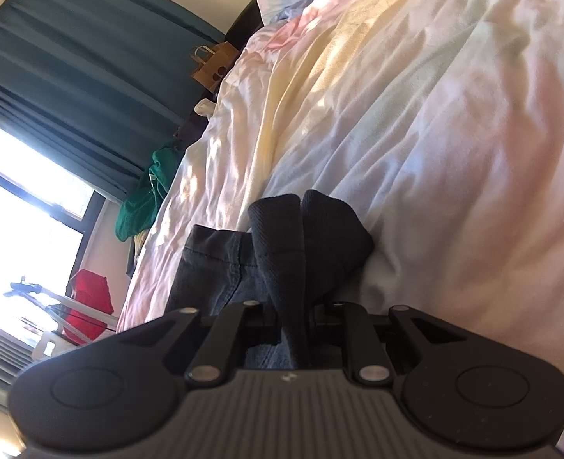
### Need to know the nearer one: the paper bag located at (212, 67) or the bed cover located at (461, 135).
The bed cover

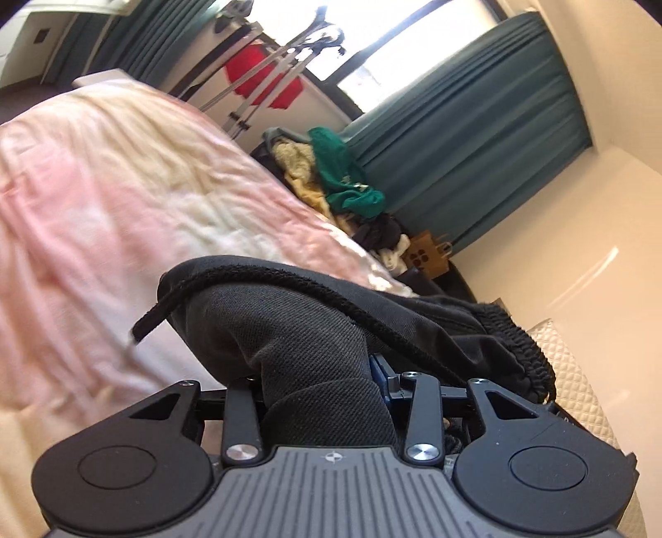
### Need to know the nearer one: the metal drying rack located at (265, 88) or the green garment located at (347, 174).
The metal drying rack

